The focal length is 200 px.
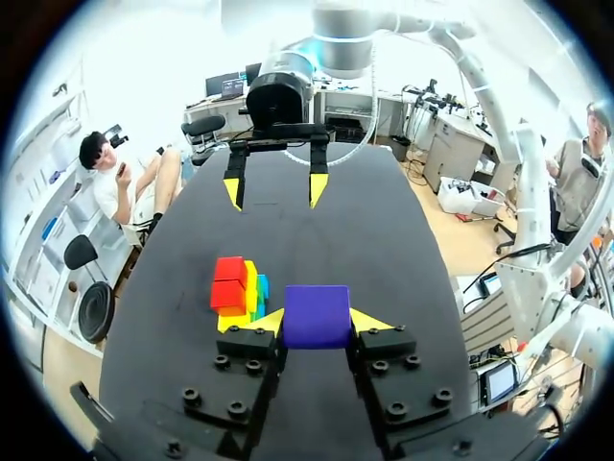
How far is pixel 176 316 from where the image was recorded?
270 mm

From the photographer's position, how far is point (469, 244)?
135.5cm

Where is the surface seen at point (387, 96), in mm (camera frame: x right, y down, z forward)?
(867, -1692, 1938)

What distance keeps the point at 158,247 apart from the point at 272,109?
399mm

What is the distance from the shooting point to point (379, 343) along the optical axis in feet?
0.218

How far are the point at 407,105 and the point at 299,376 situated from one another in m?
2.862

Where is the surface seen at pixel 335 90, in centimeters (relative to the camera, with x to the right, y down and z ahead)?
(22.6, -170.6, 194.5)

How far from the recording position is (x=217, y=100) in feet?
6.470

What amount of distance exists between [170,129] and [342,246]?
258.8 centimetres

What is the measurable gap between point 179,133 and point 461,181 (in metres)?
3.251

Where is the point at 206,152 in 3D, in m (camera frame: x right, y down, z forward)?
(-0.808, -0.611, 1.246)

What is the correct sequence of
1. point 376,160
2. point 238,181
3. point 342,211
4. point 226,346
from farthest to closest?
1. point 376,160
2. point 342,211
3. point 238,181
4. point 226,346

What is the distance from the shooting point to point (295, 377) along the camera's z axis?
0.741 feet

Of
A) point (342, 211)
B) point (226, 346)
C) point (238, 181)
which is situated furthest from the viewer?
point (342, 211)

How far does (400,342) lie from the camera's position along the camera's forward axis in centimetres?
6.4

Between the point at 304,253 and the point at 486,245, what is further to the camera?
the point at 486,245

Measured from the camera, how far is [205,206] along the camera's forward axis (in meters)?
0.462

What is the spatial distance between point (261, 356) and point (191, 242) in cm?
40.5

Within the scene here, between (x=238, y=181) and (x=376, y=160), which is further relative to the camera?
(x=376, y=160)

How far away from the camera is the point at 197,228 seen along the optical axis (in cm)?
41.1

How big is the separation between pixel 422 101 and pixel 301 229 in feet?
7.692

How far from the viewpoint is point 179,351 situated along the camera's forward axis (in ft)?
0.752

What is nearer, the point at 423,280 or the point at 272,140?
the point at 272,140
